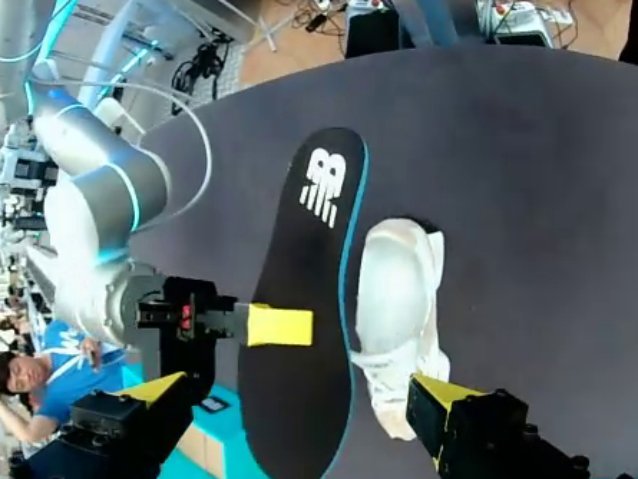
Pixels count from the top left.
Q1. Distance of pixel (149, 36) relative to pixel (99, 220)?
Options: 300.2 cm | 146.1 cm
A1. 300.2 cm

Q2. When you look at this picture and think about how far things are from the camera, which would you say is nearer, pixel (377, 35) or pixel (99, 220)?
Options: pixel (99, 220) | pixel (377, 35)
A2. pixel (99, 220)

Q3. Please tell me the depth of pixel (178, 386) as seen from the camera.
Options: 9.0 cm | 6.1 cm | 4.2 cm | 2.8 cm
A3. 9.0 cm

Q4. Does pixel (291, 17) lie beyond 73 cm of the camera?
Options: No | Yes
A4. Yes

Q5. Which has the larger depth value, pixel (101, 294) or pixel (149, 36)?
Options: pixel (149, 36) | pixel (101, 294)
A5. pixel (149, 36)

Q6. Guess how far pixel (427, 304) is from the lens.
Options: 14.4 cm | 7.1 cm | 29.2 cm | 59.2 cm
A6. 29.2 cm

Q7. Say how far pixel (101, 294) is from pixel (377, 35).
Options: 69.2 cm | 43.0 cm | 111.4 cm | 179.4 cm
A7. 111.4 cm

